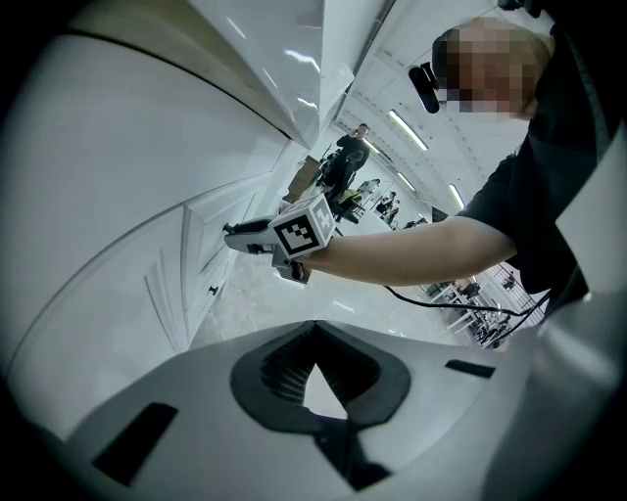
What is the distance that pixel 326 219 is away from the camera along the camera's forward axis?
0.747 feet

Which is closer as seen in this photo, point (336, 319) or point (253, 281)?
point (253, 281)

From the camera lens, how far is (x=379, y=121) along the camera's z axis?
3294 mm

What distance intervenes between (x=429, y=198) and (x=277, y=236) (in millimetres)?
7399

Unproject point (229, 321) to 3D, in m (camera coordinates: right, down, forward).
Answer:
(-0.404, 0.344, 0.611)

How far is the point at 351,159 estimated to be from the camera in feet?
5.737

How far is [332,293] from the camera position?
49.21 inches

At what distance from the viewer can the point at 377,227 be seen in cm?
359.6

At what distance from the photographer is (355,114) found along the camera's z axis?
12.451ft

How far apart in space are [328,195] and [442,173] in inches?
169.58

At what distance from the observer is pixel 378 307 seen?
1.516 metres

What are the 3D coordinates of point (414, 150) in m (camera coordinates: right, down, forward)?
(2.950, -2.932, 3.396)

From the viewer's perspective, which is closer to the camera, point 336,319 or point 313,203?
point 313,203

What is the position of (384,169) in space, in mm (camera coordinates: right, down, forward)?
(2830, -3238, 5275)

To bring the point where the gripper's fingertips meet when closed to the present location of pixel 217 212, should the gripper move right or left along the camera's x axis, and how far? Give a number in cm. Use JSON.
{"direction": "left", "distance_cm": 15.2}

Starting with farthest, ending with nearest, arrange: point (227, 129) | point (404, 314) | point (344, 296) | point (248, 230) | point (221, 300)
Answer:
point (404, 314)
point (344, 296)
point (221, 300)
point (248, 230)
point (227, 129)

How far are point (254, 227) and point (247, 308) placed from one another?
607 mm

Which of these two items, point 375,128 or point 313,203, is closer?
point 313,203

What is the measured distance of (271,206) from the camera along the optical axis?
0.964 metres

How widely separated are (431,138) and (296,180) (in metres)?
3.511

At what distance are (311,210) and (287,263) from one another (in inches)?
4.07

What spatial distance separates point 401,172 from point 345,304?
6104 mm

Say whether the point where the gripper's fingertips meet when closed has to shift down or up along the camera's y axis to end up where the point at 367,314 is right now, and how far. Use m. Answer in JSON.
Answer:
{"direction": "down", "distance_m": 0.568}

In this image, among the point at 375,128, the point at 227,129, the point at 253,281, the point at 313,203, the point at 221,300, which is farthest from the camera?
the point at 375,128

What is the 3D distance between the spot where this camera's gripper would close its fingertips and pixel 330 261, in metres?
0.139

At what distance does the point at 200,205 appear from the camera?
0.132 meters

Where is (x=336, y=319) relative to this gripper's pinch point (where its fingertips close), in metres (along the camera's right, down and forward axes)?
(0.154, 0.465, 0.920)
